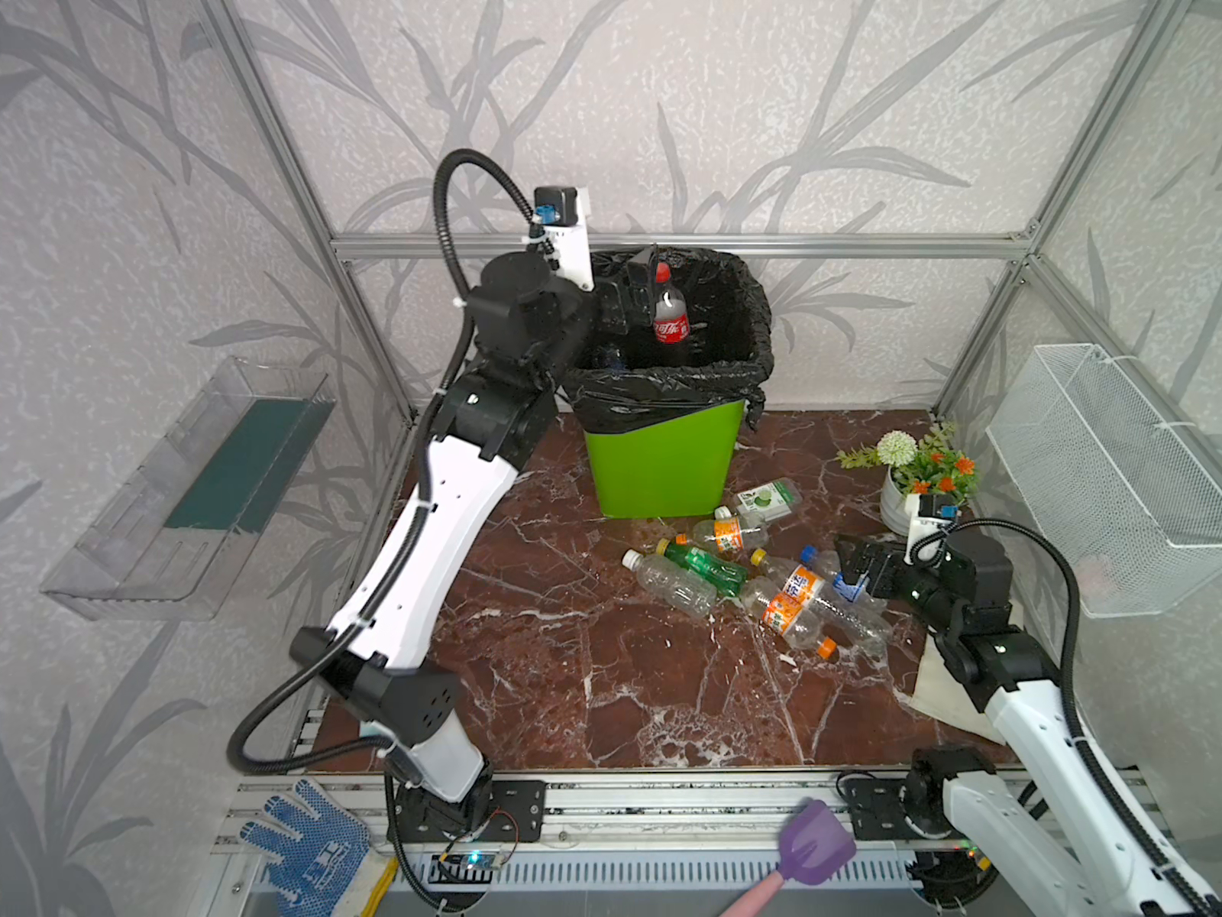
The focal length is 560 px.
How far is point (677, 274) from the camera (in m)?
0.944
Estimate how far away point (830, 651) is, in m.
0.861
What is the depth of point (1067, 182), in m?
0.880
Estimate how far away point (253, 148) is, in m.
0.812
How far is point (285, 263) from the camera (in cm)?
88.5
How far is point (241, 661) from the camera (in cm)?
78.5
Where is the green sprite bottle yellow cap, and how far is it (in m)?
(727, 576), 0.916 m
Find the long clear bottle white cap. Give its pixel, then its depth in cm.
(662, 576), 92.1 cm
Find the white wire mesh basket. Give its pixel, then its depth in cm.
(1109, 520), 80.7 cm
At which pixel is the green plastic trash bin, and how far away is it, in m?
(677, 464), 0.945 m
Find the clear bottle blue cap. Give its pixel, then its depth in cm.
(828, 594), 91.5 cm
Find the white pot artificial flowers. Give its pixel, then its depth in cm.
(930, 465), 95.8 cm
